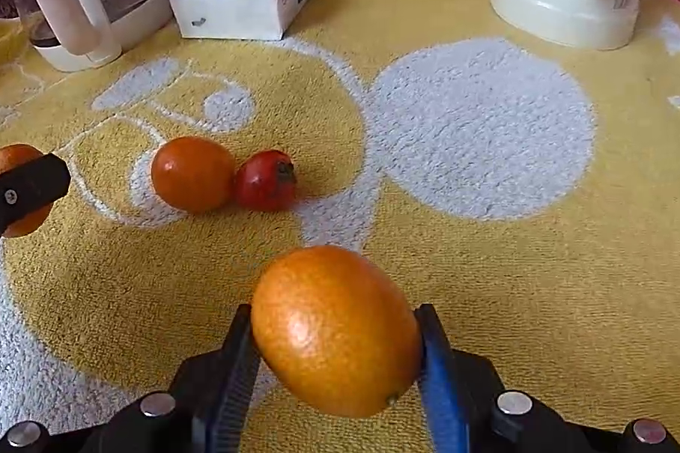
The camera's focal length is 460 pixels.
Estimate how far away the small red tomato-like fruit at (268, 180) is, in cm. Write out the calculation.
True size ≈ 2.8 cm
Endpoints: (235, 180), (296, 180)
Apparent size = 296 − 235 = 61 px
Distance from the camera = focal length × true size / apparent size = 460 × 2.8 / 61 = 21.1 cm
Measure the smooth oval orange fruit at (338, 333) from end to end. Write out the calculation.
True size ≈ 4.4 cm
Endpoints: (275, 259), (394, 399)
Apparent size = √((394 − 275)² + (399 − 259)²) = 184 px
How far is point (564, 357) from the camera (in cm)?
15.3
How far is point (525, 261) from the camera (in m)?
0.183
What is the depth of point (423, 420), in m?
0.147
